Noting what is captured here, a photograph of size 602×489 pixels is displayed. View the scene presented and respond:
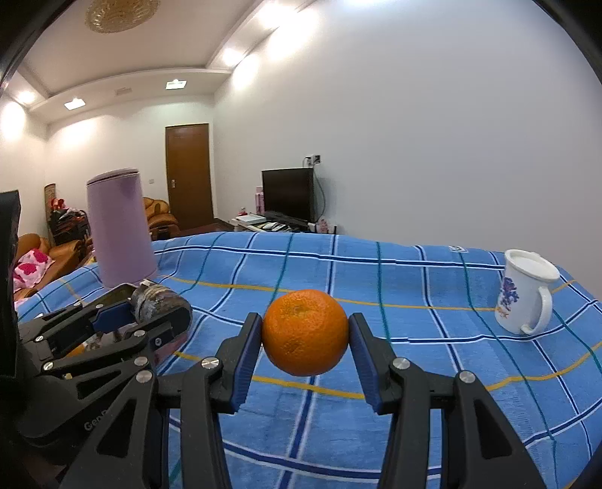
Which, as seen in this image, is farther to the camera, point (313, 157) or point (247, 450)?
point (313, 157)

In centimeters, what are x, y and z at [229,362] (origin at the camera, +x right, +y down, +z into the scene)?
(-2.8, 3.9, 7.8)

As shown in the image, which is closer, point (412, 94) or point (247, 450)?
point (247, 450)

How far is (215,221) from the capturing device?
4.345m

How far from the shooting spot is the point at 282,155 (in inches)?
85.58

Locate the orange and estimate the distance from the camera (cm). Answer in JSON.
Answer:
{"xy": [304, 332], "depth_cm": 10.1}

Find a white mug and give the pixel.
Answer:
(525, 292)

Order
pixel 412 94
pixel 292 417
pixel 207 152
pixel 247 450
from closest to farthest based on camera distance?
pixel 247 450 < pixel 292 417 < pixel 412 94 < pixel 207 152

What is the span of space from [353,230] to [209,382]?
169.0 cm

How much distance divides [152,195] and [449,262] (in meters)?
4.526

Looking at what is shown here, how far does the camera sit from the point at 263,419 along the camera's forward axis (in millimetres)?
154

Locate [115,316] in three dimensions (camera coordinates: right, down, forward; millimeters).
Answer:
(-139, 42, 125)

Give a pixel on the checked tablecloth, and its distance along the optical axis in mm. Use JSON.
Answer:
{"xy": [413, 300], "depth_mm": 317}

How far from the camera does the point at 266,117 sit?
223.3 centimetres

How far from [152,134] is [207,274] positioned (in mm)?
4425

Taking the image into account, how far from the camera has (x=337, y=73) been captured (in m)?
1.366

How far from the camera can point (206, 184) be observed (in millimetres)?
4072

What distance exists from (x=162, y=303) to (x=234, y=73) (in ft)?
13.194

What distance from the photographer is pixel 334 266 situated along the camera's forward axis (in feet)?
1.220

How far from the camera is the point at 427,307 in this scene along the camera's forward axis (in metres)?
0.300
